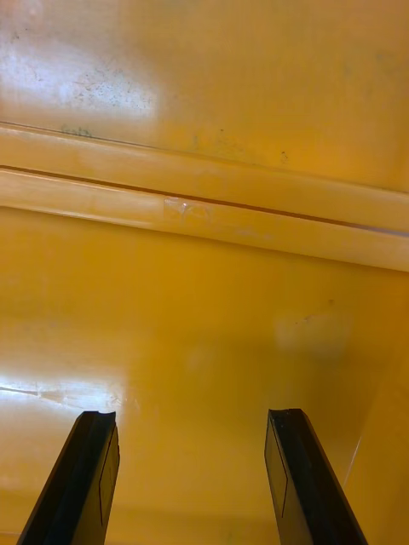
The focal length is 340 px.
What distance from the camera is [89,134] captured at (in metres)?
0.190

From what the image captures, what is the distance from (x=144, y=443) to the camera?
24.5cm

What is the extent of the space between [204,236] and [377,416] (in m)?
0.203

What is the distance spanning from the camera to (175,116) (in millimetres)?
188

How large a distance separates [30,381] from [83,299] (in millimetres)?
75

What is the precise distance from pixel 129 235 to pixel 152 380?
0.335 ft

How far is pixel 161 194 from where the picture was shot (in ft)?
0.447

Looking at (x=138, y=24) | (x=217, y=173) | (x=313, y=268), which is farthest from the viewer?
(x=313, y=268)

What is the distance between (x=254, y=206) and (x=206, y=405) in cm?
16.0

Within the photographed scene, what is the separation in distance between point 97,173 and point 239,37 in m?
0.115

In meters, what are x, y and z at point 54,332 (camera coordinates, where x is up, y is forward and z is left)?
(-0.045, 0.221, 0.094)

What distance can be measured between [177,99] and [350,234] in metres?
0.119

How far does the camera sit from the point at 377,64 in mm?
183

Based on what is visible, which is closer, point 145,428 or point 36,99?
point 36,99

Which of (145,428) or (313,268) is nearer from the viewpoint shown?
(313,268)

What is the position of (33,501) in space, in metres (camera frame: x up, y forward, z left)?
(-0.184, 0.257, 0.127)

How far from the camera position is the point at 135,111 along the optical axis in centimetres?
18.7

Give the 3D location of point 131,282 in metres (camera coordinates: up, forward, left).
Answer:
(-0.011, 0.213, 0.041)

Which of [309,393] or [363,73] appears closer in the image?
[363,73]

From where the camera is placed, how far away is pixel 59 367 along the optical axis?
0.749ft

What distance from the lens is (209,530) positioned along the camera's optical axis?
267 mm

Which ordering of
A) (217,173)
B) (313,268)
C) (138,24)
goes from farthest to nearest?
(313,268) → (138,24) → (217,173)

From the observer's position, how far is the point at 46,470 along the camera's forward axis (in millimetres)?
250
